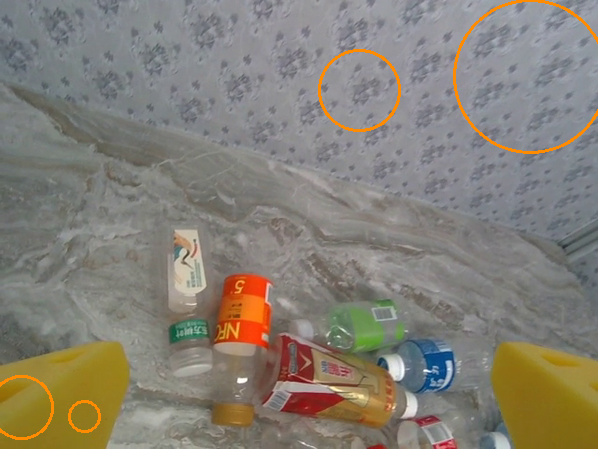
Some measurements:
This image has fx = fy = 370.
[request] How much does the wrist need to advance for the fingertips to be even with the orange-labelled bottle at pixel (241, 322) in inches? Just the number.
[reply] 9
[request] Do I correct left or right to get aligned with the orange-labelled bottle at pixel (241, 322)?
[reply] left
